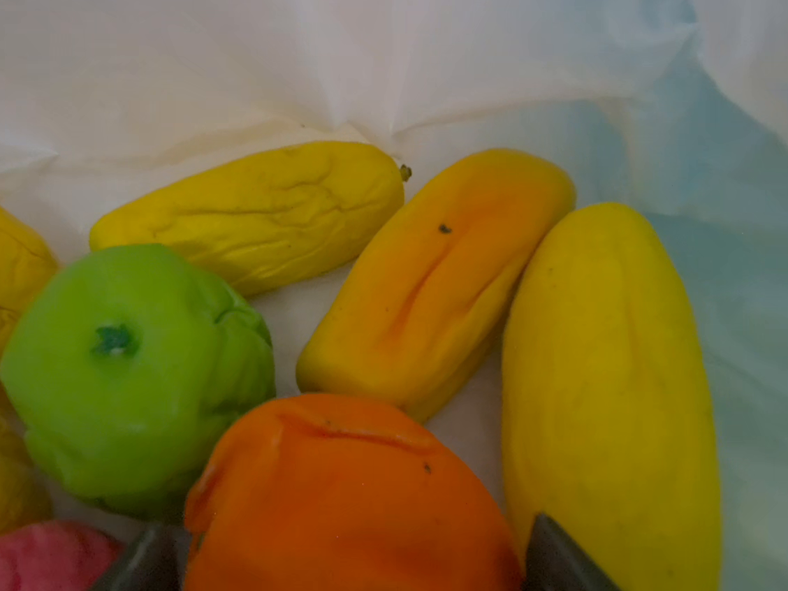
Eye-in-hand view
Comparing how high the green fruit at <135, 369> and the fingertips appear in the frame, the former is higher.
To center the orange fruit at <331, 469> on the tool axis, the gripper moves 0.4cm left and 2.2cm up.
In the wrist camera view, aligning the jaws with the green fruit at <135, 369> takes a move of 5.1cm left and 2.0cm up.
